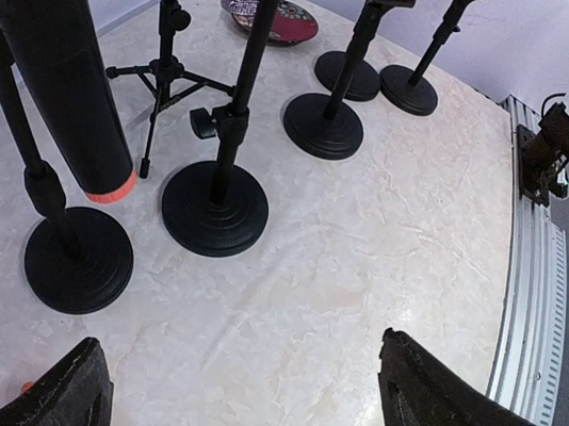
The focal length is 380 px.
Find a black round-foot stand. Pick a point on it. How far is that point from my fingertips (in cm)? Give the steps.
Where the fingertips would meet: pixel (244, 357), depth ≈ 9.4 cm
Black round-foot stand: pixel (211, 229), depth ≈ 36.8 cm
Forward = object depth − fingertip depth = 36.8 − 9.4 = 27.4 cm
Right of the fingertips ≈ -2.9 cm
Down from the fingertips ≈ 0.7 cm
Total distance = √(forward² + right² + down²) = √(27.4² + (-2.9)² + 0.7²) = 27.6 cm
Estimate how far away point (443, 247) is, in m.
0.42
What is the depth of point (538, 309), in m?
0.38
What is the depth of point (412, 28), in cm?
72.5
